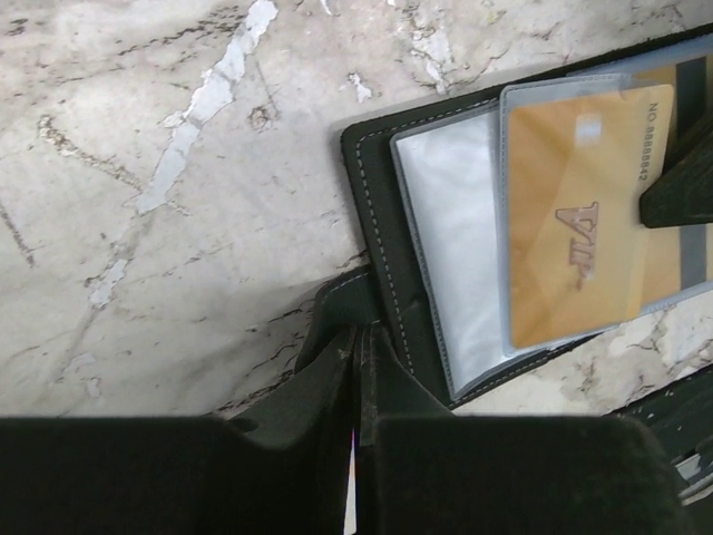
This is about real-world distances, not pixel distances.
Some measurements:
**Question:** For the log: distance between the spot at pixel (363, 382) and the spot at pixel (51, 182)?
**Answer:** 9.0 centimeters.

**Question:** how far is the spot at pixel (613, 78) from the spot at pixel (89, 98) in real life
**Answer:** 14.8 centimeters.

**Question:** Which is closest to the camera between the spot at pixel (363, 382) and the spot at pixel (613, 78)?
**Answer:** The spot at pixel (363, 382).

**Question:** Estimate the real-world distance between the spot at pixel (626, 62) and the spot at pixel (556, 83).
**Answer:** 3.5 centimeters.

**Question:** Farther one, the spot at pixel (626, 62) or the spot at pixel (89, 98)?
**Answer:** The spot at pixel (626, 62).

